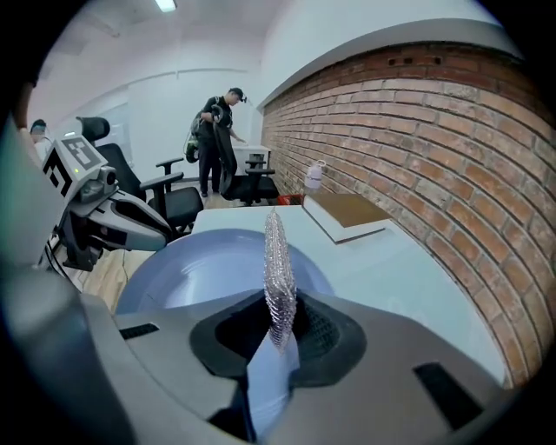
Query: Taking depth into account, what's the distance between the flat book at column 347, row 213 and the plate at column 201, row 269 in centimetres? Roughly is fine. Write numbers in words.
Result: Thirty-one centimetres
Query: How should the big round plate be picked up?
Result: Grip it by the rim and keep it level.
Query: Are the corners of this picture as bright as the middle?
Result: No, the corners are black while the middle is brightly lit.
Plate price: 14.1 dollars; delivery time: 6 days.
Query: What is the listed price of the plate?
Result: 14.1 dollars
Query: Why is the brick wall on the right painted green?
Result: It isn't green; the bricks are reddish-brown.
